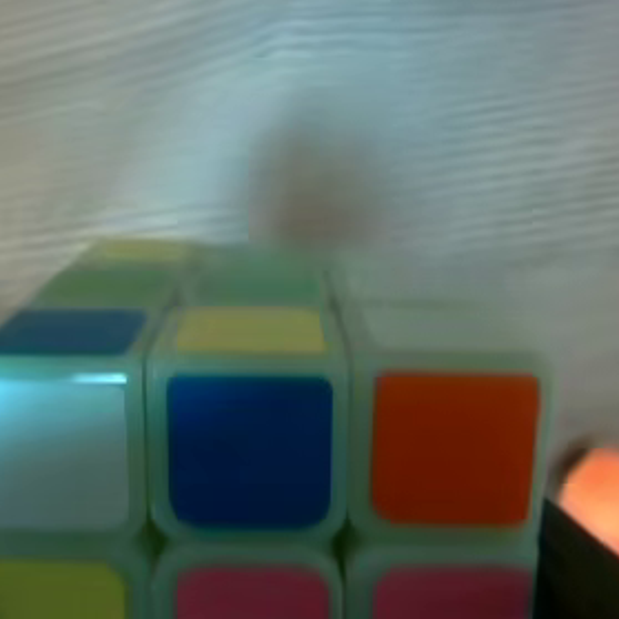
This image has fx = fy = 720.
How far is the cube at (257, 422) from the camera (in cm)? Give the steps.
Physical span ≈ 1.8 cm
Endpoints: (149, 422), (347, 422)
Span in pixels = 347 - 149 = 198 px
Distance = focal length · physical span / span in pixels = 720 · 1.8 / 198 = 6.5 cm
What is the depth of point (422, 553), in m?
0.067
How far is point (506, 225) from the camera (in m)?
0.258
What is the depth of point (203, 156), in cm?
26.9
